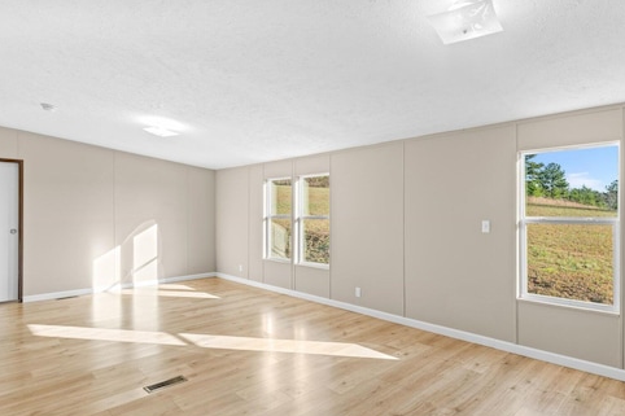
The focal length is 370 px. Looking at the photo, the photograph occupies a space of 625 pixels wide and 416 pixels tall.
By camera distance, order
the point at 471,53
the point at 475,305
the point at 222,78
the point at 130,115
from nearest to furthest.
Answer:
the point at 471,53 < the point at 222,78 < the point at 475,305 < the point at 130,115

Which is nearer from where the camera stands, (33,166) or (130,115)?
(130,115)

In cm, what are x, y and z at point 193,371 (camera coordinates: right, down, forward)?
(-103, 144, 332)

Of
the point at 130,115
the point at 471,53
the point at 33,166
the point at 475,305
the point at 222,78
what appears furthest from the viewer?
the point at 33,166

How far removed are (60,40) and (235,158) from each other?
3.99 m

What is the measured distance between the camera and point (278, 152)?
19.6 ft

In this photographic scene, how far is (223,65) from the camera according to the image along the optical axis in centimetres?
304

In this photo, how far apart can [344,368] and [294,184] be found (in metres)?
3.52

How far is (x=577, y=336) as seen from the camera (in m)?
3.21

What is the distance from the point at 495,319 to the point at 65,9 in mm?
4393

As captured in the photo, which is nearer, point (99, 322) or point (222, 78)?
point (222, 78)

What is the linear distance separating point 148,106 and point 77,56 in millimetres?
1152

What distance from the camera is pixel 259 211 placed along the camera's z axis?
6979mm

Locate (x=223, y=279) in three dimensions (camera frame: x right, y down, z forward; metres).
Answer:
(-1.82, 1.48, 7.78)

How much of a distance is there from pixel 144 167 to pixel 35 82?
341cm

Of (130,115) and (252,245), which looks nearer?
(130,115)

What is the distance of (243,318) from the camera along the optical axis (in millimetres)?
4960

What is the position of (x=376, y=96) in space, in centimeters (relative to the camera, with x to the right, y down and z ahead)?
(60, -103, 341)

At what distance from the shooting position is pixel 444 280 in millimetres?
4215

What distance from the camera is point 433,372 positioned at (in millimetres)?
3198

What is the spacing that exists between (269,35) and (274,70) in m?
0.55

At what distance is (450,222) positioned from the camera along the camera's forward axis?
4162 mm

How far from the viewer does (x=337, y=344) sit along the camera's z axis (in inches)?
156
